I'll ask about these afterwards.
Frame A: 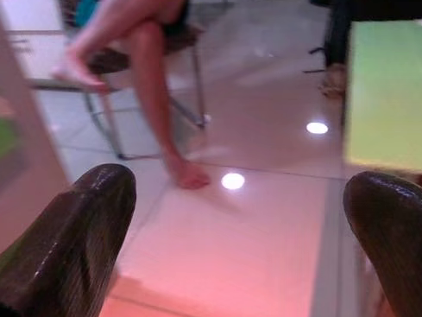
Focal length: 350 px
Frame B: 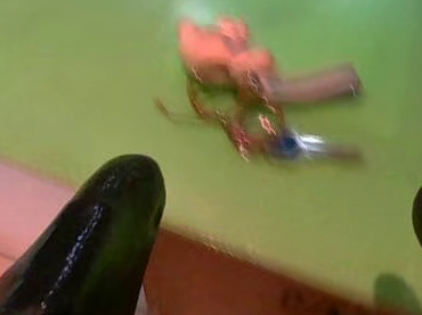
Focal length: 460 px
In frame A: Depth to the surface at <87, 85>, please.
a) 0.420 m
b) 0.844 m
b
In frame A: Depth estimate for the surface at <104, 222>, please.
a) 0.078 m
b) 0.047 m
a
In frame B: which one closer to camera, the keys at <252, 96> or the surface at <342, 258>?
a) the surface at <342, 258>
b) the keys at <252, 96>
a
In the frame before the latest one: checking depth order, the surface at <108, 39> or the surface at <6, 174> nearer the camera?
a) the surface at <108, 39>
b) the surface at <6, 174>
b
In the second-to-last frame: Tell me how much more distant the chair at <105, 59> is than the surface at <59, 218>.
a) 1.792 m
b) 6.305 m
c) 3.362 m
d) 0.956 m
d
